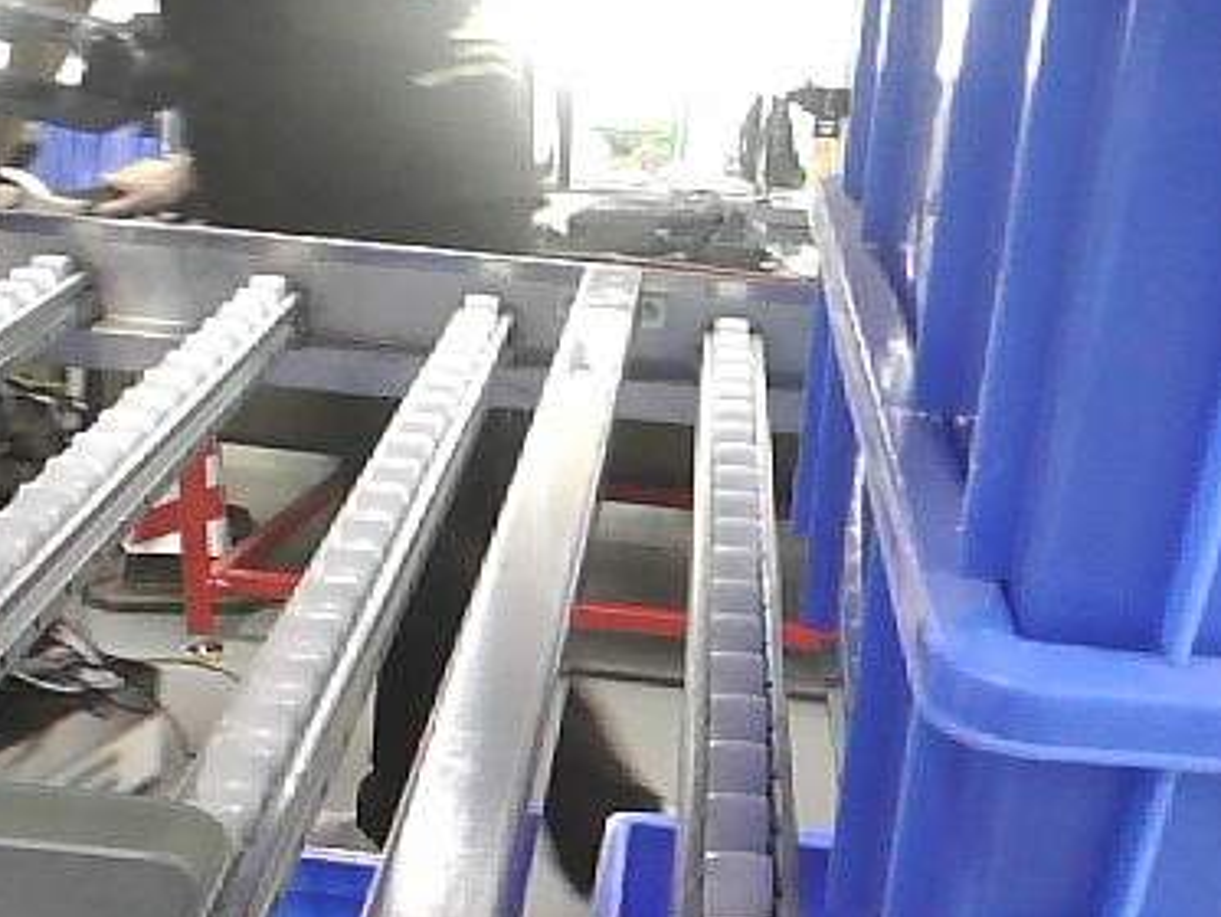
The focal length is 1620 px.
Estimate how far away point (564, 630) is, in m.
0.654
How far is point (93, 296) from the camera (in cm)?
107.3
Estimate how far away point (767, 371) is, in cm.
104.6
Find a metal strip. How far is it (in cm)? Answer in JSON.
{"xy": [440, 908], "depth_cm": 46.0}
